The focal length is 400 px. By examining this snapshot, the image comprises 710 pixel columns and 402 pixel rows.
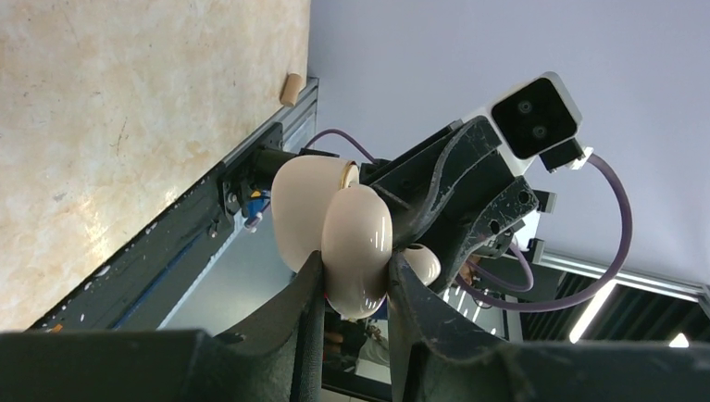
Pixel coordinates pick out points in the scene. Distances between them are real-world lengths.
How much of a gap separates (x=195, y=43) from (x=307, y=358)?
400mm

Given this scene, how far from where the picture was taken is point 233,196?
539 mm

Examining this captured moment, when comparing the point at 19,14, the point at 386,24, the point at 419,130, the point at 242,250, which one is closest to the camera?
the point at 19,14

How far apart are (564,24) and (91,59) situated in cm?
68.9

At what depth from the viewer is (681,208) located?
2.595 ft

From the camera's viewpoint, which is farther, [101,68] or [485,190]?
[101,68]

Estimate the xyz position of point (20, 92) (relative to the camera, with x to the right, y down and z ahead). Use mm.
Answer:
(-199, -65, 238)

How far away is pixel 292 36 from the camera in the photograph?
0.645m

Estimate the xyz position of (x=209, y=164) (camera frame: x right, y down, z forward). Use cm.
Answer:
(-17.3, -4.3, 47.9)

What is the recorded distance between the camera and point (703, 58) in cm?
64.8

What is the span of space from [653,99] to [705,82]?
0.074 m

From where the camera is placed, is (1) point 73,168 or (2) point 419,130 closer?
(1) point 73,168

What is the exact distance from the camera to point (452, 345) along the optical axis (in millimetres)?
67

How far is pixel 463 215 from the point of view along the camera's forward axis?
0.213 m

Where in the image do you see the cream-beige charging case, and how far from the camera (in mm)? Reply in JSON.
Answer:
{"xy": [357, 223], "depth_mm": 122}

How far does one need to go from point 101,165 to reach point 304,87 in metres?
0.506

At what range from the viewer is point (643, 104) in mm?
705

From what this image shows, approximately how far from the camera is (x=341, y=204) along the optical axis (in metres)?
0.123
